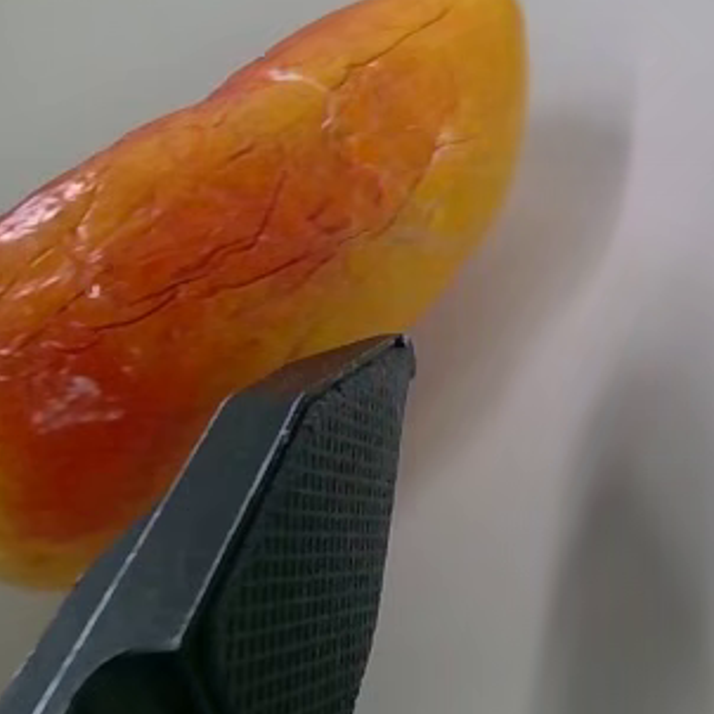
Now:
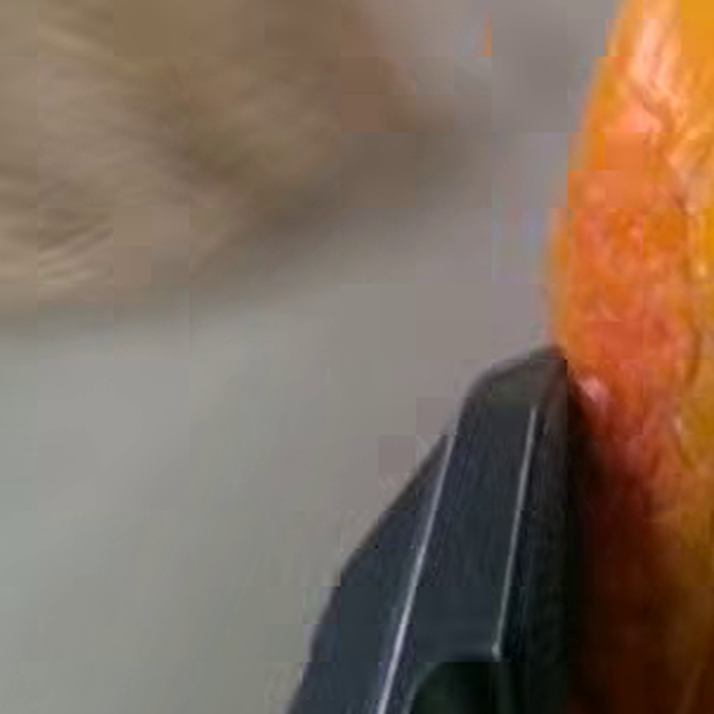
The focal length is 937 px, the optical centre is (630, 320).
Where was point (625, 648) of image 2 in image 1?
moved
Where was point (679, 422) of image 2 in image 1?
moved
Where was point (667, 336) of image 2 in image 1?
moved
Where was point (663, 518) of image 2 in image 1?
moved
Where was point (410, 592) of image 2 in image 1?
on the gripper
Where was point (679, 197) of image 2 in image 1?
moved
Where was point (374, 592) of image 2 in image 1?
on the gripper
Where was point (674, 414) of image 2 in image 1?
moved
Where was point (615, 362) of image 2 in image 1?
moved
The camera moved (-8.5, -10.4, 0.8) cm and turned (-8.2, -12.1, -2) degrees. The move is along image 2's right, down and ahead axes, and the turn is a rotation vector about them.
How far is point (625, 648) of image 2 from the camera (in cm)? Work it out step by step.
In image 1: it moved, so can't triangulate
Estimated depth ≈ 7.5 cm
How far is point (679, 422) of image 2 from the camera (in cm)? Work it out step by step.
In image 1: it moved, so can't triangulate
Estimated depth ≈ 7.6 cm
